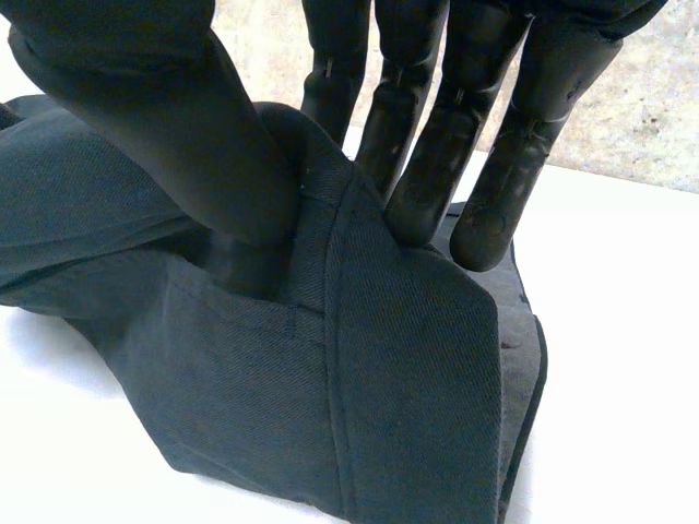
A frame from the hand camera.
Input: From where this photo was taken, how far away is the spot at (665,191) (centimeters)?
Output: That's 53.0 cm.
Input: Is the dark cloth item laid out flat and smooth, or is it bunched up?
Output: Bunched up and folded
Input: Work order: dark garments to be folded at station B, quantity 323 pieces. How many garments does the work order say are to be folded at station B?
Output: The work order calls for 323 pieces.
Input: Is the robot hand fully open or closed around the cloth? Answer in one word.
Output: Closed
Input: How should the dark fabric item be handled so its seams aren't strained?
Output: Grip gently, don't yank
